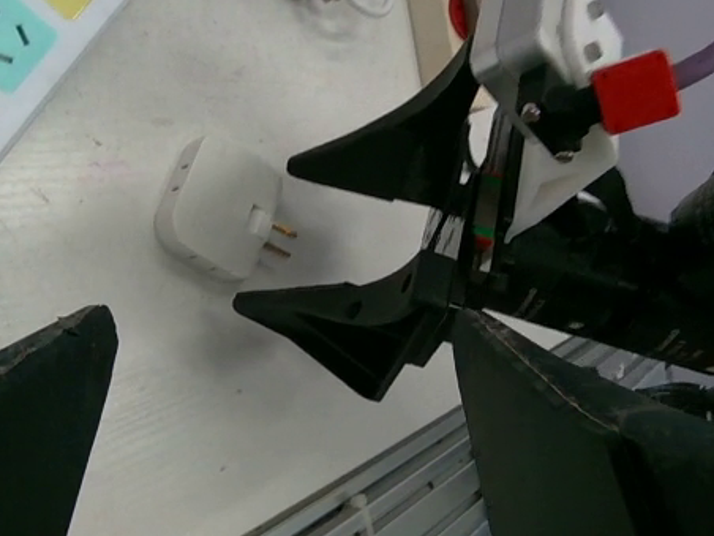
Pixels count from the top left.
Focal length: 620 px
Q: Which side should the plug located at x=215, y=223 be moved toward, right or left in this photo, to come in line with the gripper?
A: right
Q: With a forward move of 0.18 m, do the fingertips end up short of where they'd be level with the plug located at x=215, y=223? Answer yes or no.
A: no
